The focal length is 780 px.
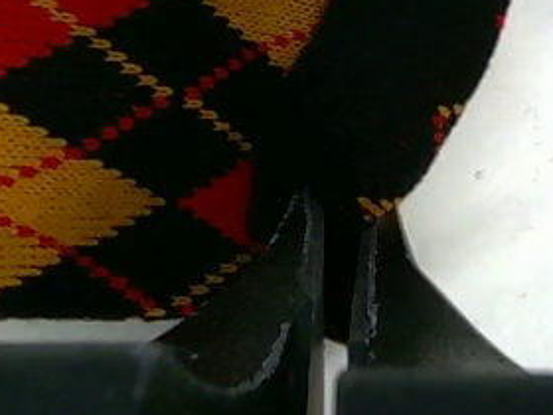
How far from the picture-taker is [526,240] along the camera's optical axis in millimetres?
187

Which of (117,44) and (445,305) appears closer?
(445,305)

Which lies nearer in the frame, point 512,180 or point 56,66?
point 56,66

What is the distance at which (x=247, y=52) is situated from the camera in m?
0.142

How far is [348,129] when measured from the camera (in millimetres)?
139

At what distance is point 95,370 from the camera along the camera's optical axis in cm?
3.5

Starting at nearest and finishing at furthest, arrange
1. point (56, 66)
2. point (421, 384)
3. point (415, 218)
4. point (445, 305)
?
point (421, 384)
point (445, 305)
point (56, 66)
point (415, 218)

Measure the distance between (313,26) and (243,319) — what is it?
2.83 inches

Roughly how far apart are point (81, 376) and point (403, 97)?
0.109 m

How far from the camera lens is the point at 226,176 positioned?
0.485 feet

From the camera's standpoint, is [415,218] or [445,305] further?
[415,218]

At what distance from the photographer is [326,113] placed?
140mm

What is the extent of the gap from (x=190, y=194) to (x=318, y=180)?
2.4 cm

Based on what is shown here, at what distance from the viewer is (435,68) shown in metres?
0.134

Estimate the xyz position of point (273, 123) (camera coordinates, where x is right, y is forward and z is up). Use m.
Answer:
(0.000, 0.147, 0.016)

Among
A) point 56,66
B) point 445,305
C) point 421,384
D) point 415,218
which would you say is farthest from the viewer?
point 415,218

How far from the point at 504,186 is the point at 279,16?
0.073 meters

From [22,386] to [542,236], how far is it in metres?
0.172

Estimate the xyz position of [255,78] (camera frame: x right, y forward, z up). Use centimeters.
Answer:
(-0.4, 14.4, 2.4)

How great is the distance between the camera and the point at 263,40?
143mm

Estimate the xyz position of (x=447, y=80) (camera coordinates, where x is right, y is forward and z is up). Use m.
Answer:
(0.031, 0.135, 0.023)

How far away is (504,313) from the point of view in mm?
190

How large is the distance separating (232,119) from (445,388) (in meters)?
0.116
